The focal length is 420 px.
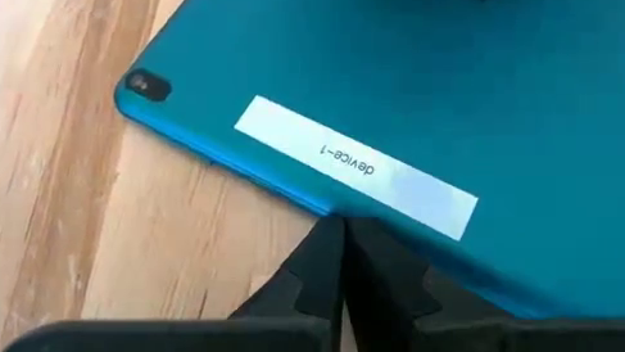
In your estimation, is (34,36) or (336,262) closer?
(336,262)

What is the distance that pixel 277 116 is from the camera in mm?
114

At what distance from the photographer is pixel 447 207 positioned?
101 mm

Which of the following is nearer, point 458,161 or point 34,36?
point 458,161

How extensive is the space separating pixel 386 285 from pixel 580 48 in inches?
3.54

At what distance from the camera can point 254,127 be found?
0.114 meters

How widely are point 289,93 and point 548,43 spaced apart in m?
0.072

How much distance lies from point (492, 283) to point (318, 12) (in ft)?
0.289

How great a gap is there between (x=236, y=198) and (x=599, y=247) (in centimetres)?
8.9

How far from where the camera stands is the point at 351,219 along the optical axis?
0.097 m

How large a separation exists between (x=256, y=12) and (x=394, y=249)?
0.280 ft

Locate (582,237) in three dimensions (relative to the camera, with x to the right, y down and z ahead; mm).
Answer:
(62, 14, 96)

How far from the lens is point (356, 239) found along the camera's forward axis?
0.087m

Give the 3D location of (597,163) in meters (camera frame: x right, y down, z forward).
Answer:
(0.069, -0.003, 0.100)

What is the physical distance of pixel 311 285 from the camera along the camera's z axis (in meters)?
0.066

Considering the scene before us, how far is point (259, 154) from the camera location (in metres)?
0.111

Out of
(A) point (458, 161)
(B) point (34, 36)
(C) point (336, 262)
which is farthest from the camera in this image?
(B) point (34, 36)

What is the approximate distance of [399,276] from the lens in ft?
0.231

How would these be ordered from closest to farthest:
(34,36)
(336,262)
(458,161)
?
(336,262)
(458,161)
(34,36)

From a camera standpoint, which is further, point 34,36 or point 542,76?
point 34,36

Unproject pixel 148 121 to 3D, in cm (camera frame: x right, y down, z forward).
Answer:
(-4.7, -1.6, 11.8)

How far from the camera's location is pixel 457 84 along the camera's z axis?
111 mm

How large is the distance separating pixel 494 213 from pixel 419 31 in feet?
0.180
